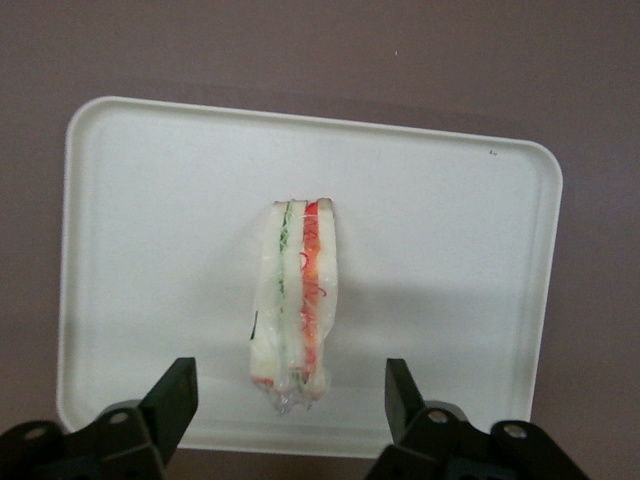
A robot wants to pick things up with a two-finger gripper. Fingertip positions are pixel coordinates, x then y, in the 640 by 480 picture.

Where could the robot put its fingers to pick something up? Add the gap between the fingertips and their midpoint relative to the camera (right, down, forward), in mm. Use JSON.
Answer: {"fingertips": [[240, 293], [348, 302]], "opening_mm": 72, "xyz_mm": [-18, 35, 259]}

